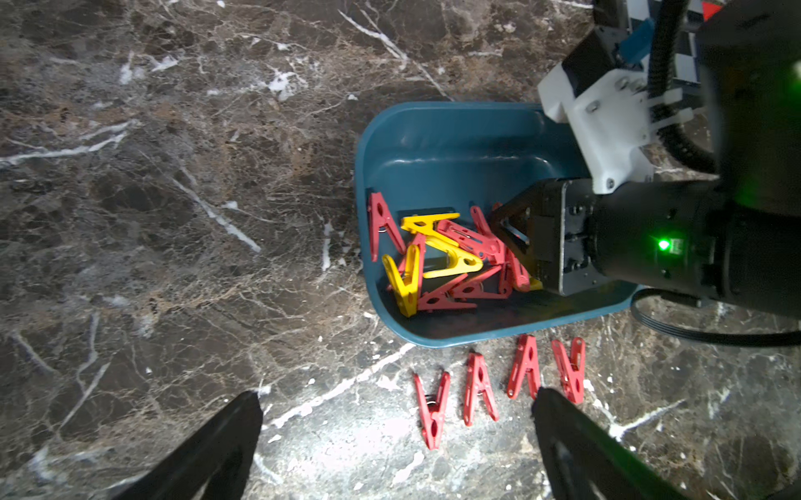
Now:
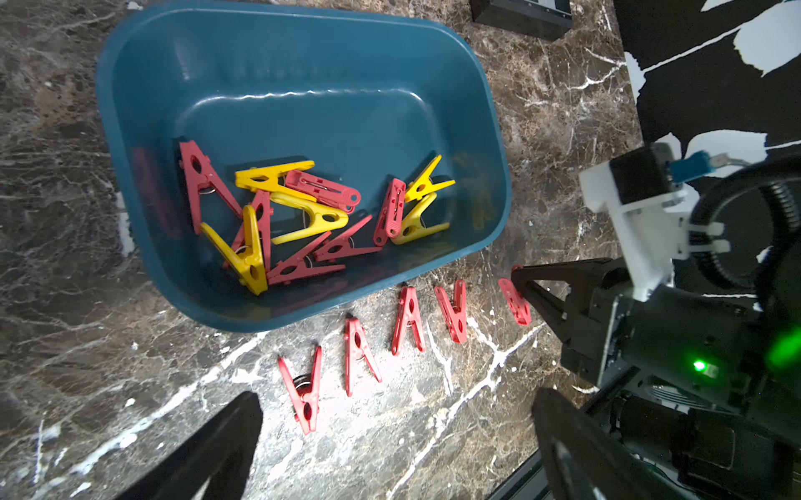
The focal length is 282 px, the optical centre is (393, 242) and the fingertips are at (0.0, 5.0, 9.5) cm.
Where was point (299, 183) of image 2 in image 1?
[448, 230]
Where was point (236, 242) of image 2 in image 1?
[400, 272]
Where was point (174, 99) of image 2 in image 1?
[370, 161]
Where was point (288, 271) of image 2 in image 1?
[432, 301]
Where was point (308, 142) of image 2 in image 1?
[456, 197]
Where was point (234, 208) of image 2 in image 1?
[399, 245]
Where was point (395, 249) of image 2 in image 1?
[519, 298]
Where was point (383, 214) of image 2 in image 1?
[508, 267]
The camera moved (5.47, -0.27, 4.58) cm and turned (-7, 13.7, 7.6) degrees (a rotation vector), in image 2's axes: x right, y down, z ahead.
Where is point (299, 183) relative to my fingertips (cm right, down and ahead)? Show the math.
Match in image 1: (448, 230)
Lens distortion: small
With the camera's turn undone = (448, 230) rotated by (7, -13.7, -7.6) degrees = (376, 193)
Disparity in x = 376 − 299 = 77 px
Pixels from centre = 376 − 393 = -17 px
Depth = (focal length × move right − pixels from centre × move ahead) / disparity = (282 × 5.47 − (-17) × 4.58) / 77 = (1542.54 − (-77.86)) / 77 = 1620.4 / 77 = 21.0 cm
Right of the camera ≈ -7.0 cm
Down from the camera ≈ -4.2 cm
From the fingertips = (right, down, depth) − fingertips = (-7.0, -4.2, 21.0) − (0.0, 5.0, 9.5) = (-7.0, -9.2, 11.5) cm
If I closed now, would that point be between the fingertips? no
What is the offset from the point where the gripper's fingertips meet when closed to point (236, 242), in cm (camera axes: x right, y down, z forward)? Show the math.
Match in image 1: (400, 272)
Lens distortion: small
With the camera's turn undone = (400, 272) rotated by (7, -13.7, -7.6) degrees = (334, 241)
Disparity in x = 334 − 236 = 98 px
Pixels from centre = 334 − 393 = -59 px
Depth = (focal length × move right − pixels from centre × move ahead) / disparity = (282 × 5.47 − (-59) × 4.58) / 98 = (1542.54 − (-270.22)) / 98 = 1812.76 / 98 = 18.5 cm
Right of the camera = (x − centre x) × depth / focal length = (236 − 393) × 18.5 / 282 = -10.3 cm
Down from the camera = (y − centre y) × depth / focal length = (242 − 242) × 18.5 / 282 = 0.0 cm
From the fingertips = (right, down, depth) − fingertips = (-10.3, 0.0, 18.5) − (0.0, 5.0, 9.5) = (-10.3, -5.0, 9.0) cm
If I closed now, would that point be between the fingertips? no
